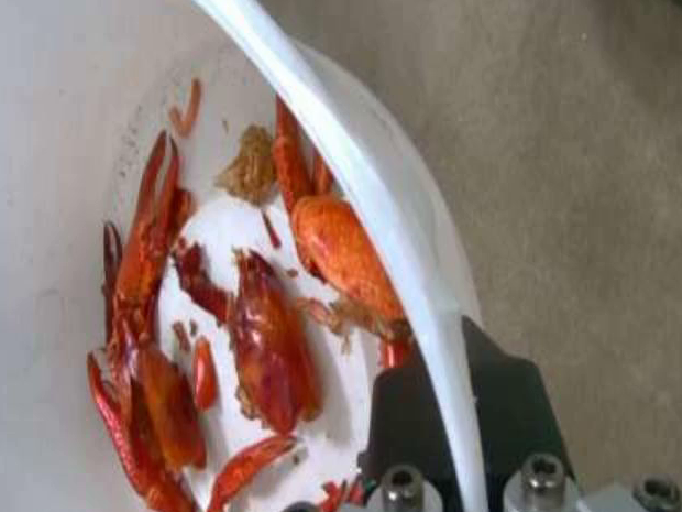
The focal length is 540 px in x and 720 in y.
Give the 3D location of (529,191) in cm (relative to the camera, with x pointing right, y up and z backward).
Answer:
(28.6, 7.3, -79.1)

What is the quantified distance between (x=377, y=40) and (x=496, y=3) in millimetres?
237

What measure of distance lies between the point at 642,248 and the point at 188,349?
2.145ft

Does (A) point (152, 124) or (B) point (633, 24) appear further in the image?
(B) point (633, 24)

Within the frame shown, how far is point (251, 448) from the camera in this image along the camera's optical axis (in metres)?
0.210

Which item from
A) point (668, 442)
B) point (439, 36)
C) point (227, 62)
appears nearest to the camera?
point (227, 62)

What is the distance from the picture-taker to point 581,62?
746 millimetres

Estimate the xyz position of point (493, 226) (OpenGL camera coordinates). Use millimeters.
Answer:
(241, 35, -829)

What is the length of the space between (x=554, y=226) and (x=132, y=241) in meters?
0.668

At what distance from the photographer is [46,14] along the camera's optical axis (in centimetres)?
19.1

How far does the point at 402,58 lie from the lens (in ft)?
3.147

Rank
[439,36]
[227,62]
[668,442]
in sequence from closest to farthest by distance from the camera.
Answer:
[227,62]
[668,442]
[439,36]

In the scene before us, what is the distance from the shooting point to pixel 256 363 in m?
0.199

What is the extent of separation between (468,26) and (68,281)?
76.8 centimetres

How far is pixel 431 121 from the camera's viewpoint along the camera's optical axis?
91.5cm

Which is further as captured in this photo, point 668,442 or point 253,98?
point 668,442

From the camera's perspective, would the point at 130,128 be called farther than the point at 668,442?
No

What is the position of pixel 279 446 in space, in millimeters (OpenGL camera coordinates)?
(-23, -54, -205)

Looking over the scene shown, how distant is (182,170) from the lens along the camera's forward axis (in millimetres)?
218

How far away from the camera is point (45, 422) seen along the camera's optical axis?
0.743 feet

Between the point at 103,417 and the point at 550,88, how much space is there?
28.32 inches

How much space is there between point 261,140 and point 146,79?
48mm

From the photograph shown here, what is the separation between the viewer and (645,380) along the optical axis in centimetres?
66.9
